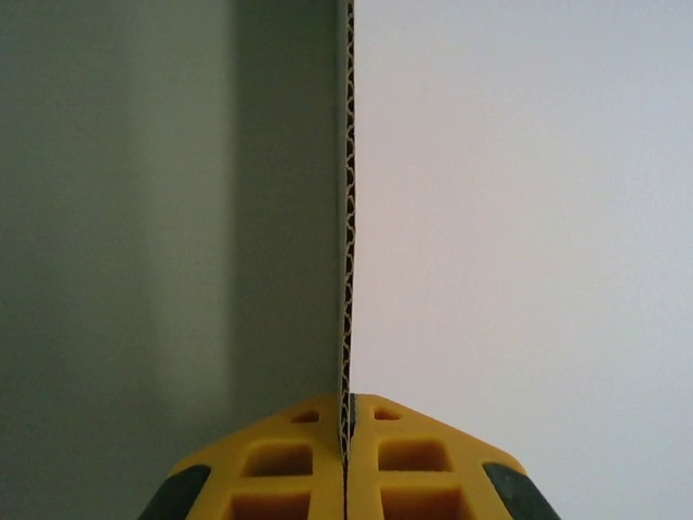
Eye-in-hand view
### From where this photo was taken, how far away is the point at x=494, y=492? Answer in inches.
2.2 inches

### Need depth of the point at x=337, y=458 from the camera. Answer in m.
0.066 metres

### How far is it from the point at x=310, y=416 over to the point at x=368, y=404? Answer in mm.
12 millimetres

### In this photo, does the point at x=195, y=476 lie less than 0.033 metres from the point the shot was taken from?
No

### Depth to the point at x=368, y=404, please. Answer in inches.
3.4 inches

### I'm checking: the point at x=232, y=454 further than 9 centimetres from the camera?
No

